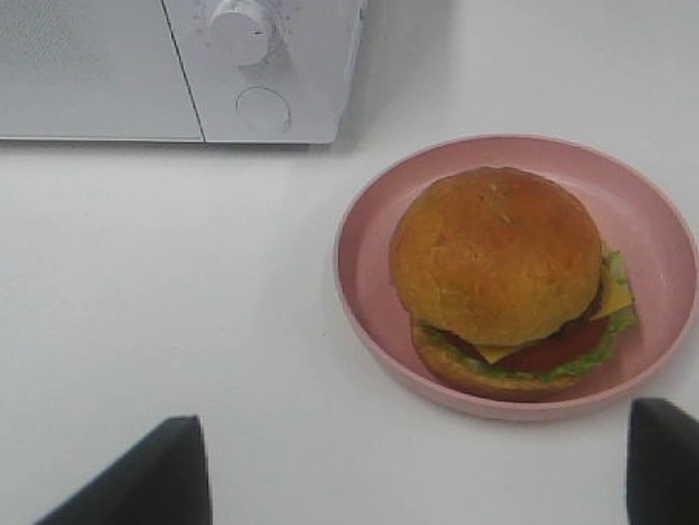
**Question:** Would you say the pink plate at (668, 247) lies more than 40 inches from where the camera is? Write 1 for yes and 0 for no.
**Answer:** 0

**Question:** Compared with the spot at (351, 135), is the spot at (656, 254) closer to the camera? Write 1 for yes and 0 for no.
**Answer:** 1

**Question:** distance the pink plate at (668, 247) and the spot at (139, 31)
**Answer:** 14 inches

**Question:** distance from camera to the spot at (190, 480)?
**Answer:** 4 inches

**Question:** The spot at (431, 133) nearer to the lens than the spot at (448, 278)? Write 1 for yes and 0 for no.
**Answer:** 0

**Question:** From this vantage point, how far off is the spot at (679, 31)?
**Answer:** 25 inches

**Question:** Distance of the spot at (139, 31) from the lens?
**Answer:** 19 inches

